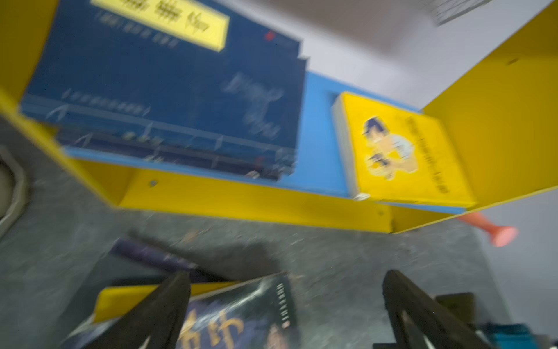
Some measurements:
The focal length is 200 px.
1. Is the yellow cartoon book at (404,151) nearer to the point the photo was taken from than point (180,100)?
no
2. Is point (419,83) nearer to the point the photo was taken from than point (408,26)?
no
3. how far is it the yellow cartoon book at (404,151) to point (435,244)
Around 0.301 m, point to point.
4. Checking: how far is point (419,83) from point (180,100)?
0.623 m or so.
5. Along the viewing direction, how far away is point (513,312)?
Roughly 0.438 m from the viewpoint.
6. What's the depth to point (469,34)?
Roughly 0.437 m from the viewpoint.
7. In this image, is point (435,244) over 1 m away from the camera?
no
8. Need depth of point (473,261) from the camera.
I'd say 0.465 m.
